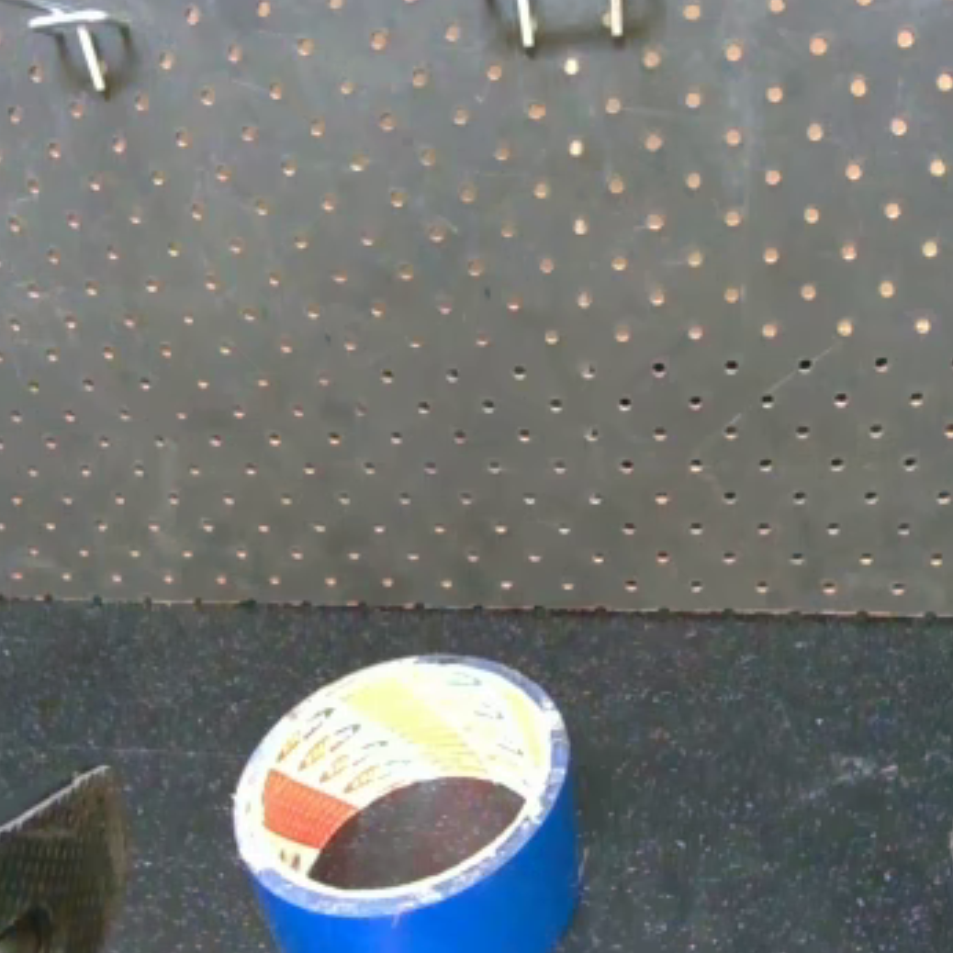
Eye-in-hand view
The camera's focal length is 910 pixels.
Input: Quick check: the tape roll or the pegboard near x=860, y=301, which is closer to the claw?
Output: the tape roll
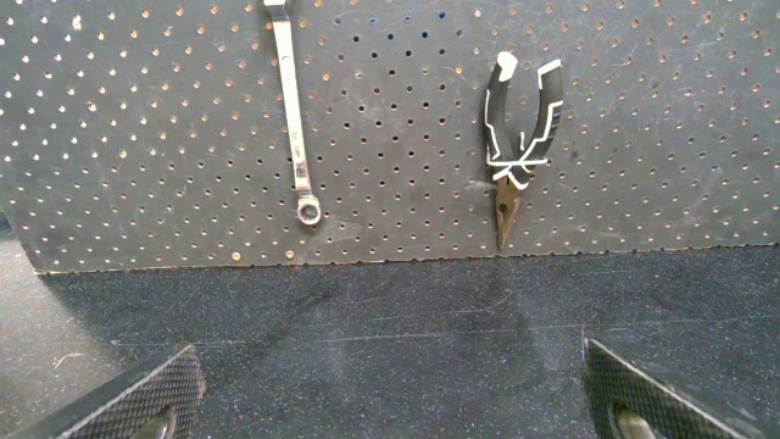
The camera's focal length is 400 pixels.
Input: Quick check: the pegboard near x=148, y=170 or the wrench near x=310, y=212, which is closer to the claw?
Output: the wrench
